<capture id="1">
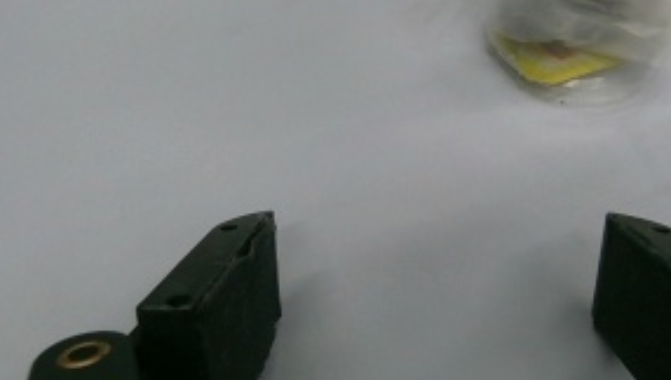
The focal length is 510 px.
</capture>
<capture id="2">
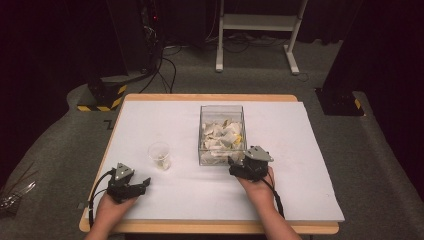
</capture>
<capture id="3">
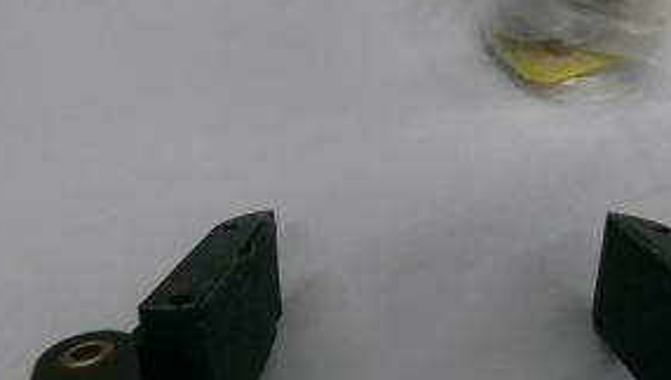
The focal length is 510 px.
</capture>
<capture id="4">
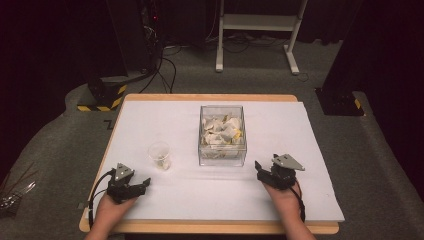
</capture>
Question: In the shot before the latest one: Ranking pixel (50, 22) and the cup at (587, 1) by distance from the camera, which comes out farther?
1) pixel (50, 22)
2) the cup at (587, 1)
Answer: 1) pixel (50, 22)

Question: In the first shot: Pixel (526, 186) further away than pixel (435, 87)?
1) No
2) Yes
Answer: 1) No

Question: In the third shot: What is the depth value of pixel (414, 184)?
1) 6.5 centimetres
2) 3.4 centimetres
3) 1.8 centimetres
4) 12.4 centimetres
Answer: 4) 12.4 centimetres

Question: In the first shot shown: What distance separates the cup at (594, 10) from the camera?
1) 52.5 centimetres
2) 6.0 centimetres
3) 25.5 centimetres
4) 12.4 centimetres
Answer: 4) 12.4 centimetres

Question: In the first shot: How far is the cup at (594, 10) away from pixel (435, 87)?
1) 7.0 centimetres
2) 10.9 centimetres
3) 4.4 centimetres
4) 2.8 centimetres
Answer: 3) 4.4 centimetres

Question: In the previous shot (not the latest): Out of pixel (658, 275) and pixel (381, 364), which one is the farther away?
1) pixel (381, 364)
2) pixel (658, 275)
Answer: 1) pixel (381, 364)

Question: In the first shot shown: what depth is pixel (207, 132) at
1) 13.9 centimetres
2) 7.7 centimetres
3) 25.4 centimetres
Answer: 1) 13.9 centimetres

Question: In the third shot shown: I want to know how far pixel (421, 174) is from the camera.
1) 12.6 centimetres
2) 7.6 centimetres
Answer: 1) 12.6 centimetres

